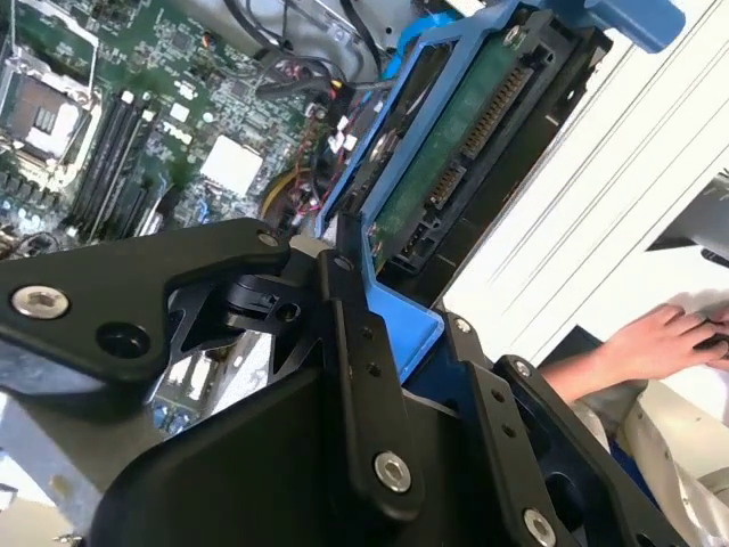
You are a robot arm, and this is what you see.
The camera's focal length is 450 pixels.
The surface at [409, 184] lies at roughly 6 inches from the camera.
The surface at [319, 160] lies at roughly 16 inches from the camera.
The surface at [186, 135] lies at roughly 17 inches from the camera.
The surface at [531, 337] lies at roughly 24 inches from the camera.
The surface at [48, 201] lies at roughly 17 inches from the camera.
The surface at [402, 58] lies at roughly 13 inches from the camera.
